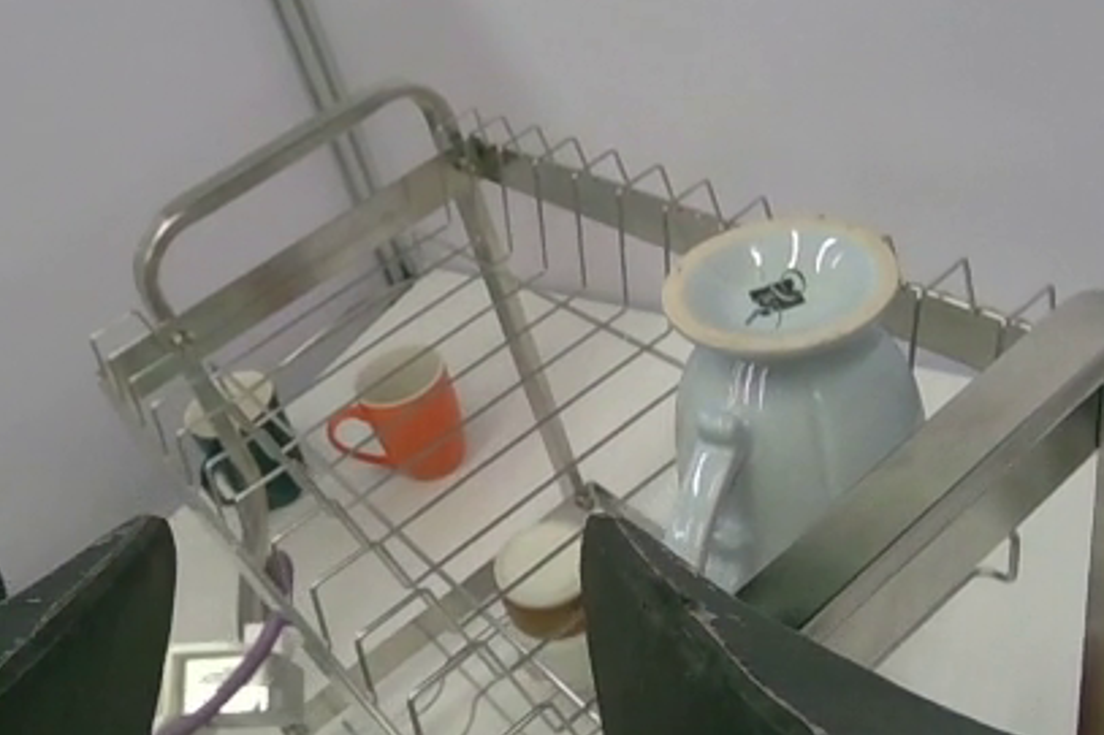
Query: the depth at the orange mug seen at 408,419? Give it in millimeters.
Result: Approximately 893 millimeters.
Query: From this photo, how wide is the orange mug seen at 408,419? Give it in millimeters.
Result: Approximately 109 millimeters.
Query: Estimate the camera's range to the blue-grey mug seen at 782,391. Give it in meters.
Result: Approximately 0.297 meters.
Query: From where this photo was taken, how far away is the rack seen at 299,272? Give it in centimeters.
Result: Approximately 57.7 centimeters.
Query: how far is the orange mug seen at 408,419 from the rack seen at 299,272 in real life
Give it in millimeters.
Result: Approximately 334 millimeters.
